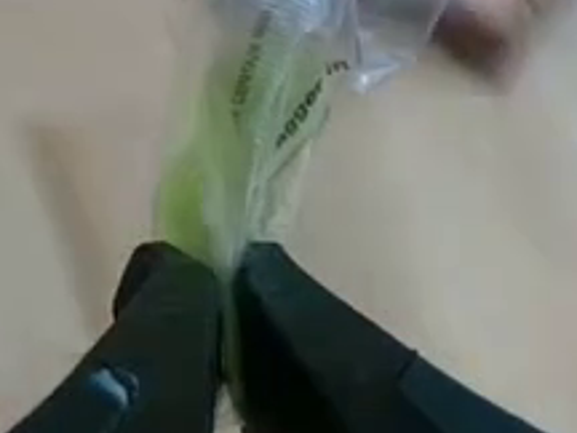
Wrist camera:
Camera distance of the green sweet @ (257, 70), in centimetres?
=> 10.9 cm
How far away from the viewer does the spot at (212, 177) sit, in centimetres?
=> 10.7 cm
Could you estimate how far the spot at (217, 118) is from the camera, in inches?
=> 4.2 in
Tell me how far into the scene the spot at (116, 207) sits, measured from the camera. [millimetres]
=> 202 mm
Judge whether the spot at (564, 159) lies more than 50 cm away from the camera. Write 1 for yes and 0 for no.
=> 0
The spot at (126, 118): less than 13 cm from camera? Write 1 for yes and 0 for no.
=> 0
